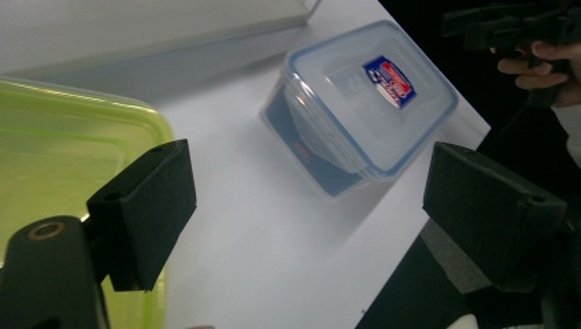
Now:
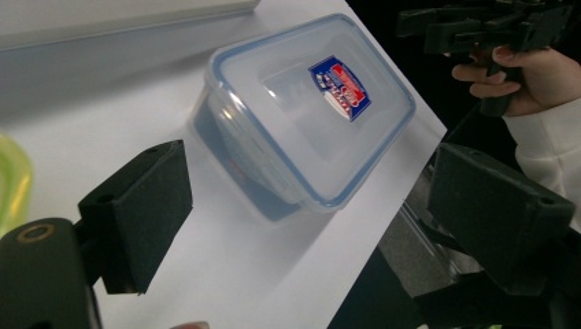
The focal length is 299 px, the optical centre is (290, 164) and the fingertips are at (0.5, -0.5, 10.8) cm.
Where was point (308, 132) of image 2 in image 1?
[365, 116]
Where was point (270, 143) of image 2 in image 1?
[335, 123]
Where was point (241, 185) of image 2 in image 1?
[305, 164]
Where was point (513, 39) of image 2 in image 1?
[549, 33]
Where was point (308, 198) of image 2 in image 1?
[368, 168]
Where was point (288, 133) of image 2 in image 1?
[349, 117]
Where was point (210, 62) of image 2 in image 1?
[285, 60]
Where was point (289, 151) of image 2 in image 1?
[350, 131]
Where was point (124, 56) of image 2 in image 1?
[209, 61]
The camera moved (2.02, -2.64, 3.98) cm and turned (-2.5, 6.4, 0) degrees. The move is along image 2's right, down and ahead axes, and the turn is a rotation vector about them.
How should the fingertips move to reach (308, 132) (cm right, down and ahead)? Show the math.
In image 1: (365, 116)
Lens distortion: small
With the camera's turn undone = (365, 116) rotated by (2.5, -6.4, 0) degrees = (331, 104)
Disparity in y = 104 - 132 = -28 px
Pixels from centre = 104 - 164 = -60 px
Depth = (focal length * move down - pixels from centre * move ahead) / disparity = (299 * (-2.64) - (-60) * 3.98) / (-28) = (-789.36 - (-238.8)) / (-28) = -550.56 / (-28) = 19.7 cm
Right of the camera = (x - centre x) * depth / focal length = (308 - 290) * 19.7 / 299 = 1.2 cm
Down from the camera = (y - centre y) * depth / focal length = (132 - 164) * 19.7 / 299 = -2.1 cm
From the fingertips = (right, down, depth) - fingertips = (1.2, -2.1, 19.7) - (0.5, -0.5, 10.8) = (0.7, -1.6, 8.9) cm
Would closing now pinch that exact spot? no
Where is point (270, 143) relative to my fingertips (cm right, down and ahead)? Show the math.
In image 1: (335, 123)
Lens distortion: small
With the camera's turn undone = (335, 123) rotated by (2.5, -6.4, 0) degrees = (301, 110)
Disparity in y = 110 - 143 = -33 px
Pixels from centre = 110 - 164 = -54 px
Depth = (focal length * move down - pixels from centre * move ahead) / disparity = (299 * (-2.64) - (-54) * 3.98) / (-33) = (-789.36 - (-214.92)) / (-33) = -574.44 / (-33) = 17.4 cm
Right of the camera = (x - centre x) * depth / focal length = (270 - 290) * 17.4 / 299 = -1.2 cm
Down from the camera = (y - centre y) * depth / focal length = (143 - 164) * 17.4 / 299 = -1.2 cm
From the fingertips = (right, down, depth) - fingertips = (-1.2, -1.2, 17.4) - (0.5, -0.5, 10.8) = (-1.7, -0.7, 6.6) cm
Would closing now pinch that exact spot? no
